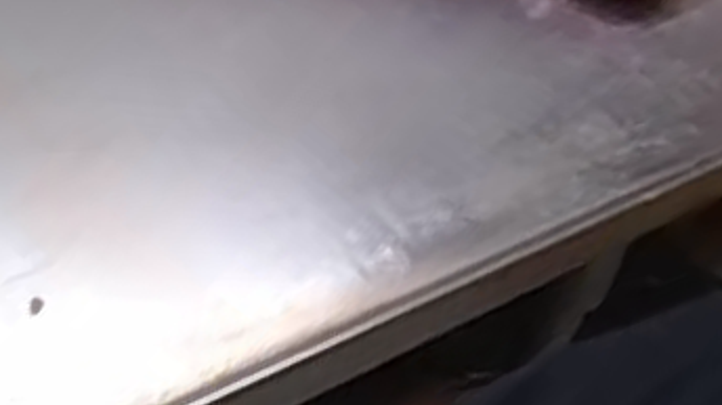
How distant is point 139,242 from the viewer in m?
0.826

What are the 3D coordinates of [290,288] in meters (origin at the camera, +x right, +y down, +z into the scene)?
(-0.040, 0.049, 0.815)

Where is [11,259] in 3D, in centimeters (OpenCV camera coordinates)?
(-19.9, 3.2, 80.1)

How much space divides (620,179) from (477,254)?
5.51 inches

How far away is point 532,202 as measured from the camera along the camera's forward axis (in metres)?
0.919

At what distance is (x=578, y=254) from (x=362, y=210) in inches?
5.42

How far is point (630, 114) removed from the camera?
1006 millimetres

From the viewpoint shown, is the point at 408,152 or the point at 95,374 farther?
the point at 408,152

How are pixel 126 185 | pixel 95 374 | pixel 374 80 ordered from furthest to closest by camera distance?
pixel 374 80 > pixel 126 185 > pixel 95 374

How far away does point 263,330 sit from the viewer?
0.792 m

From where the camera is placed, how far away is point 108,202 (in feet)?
2.797

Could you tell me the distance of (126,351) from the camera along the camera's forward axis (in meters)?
0.768

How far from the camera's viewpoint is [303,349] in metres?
0.797

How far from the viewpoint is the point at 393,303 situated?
0.837 meters

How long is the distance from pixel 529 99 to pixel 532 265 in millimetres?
156

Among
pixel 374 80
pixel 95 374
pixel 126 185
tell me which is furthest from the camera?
pixel 374 80

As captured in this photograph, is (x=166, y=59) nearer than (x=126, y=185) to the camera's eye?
No

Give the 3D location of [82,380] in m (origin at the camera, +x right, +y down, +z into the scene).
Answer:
(-0.147, 0.094, 0.747)

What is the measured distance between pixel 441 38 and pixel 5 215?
0.349 metres

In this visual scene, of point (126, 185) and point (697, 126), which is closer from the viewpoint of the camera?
point (126, 185)

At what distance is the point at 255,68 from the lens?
0.957 m

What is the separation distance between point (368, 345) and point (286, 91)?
21.5cm

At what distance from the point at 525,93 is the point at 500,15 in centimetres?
9.2
